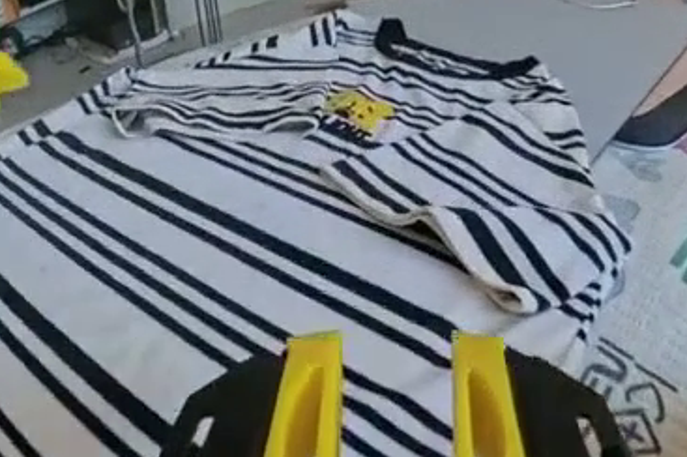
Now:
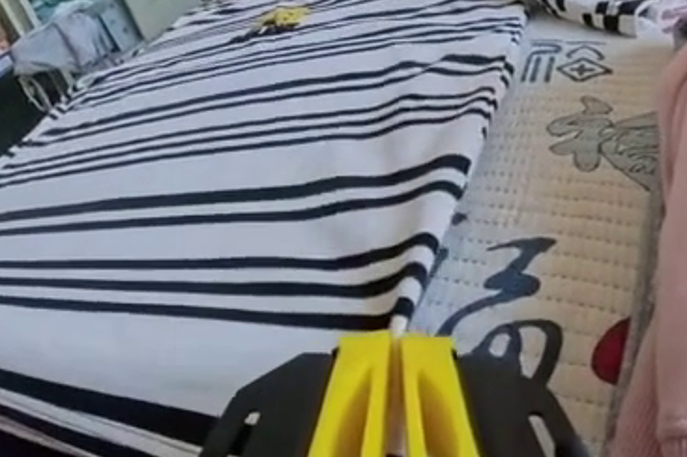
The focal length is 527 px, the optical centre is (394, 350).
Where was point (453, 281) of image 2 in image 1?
out of view
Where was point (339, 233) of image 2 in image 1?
out of view
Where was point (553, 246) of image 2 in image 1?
out of view
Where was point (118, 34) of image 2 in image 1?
out of view
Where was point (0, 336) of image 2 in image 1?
out of view
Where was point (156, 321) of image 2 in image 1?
out of view
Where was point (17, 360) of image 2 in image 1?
out of view
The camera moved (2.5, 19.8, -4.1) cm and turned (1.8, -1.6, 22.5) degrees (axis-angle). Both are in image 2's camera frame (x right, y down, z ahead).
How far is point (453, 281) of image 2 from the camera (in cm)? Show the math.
In image 1: out of view, so can't triangulate
Depth by eye ≈ 24.0 cm
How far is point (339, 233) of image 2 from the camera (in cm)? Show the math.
In image 1: out of view, so can't triangulate
Depth by eye ≈ 26.7 cm
